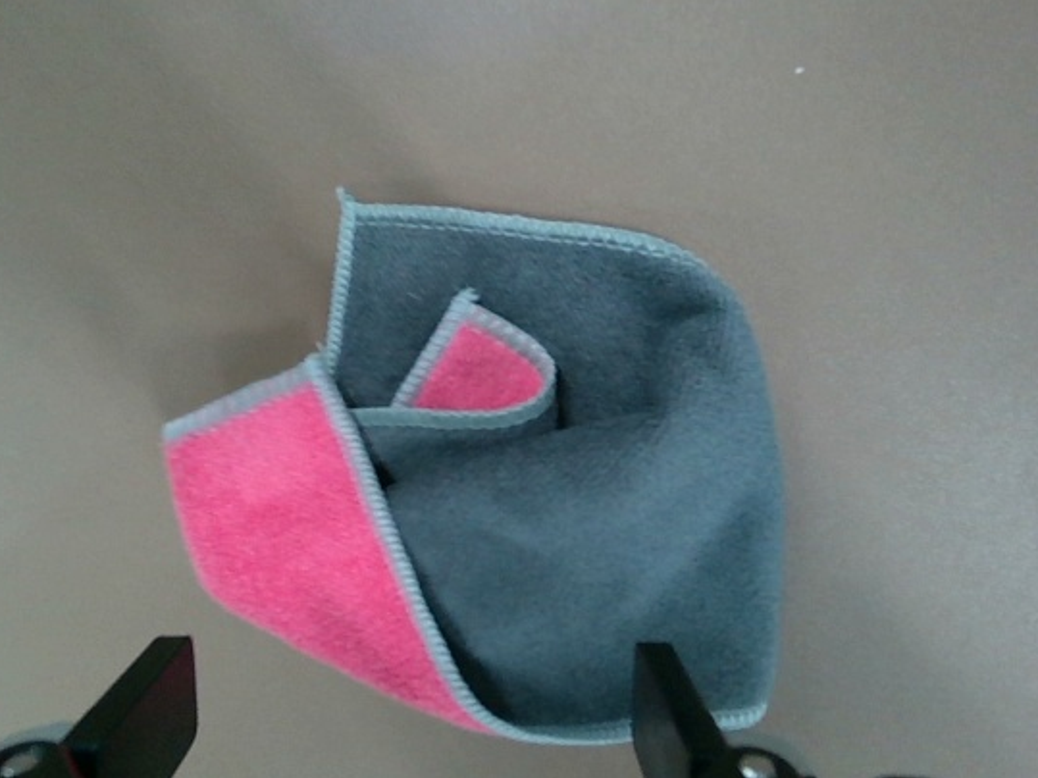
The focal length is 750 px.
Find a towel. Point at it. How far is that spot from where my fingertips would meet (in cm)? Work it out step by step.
Where the fingertips would meet: pixel (421, 655), depth ≈ 16.4 cm
Towel: pixel (515, 482), depth ≈ 21.0 cm
Forward = object depth - fingertip depth = 21.0 - 16.4 = 4.6 cm
Right of the fingertips ≈ 2.3 cm
Down from the fingertips ≈ -3.2 cm
Total distance = √(forward² + right² + down²) = √(4.6² + 2.3² + (-3.2)²) = 6.1 cm
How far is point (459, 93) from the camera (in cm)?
21.1
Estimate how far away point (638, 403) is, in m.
0.218
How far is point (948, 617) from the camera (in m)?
0.223
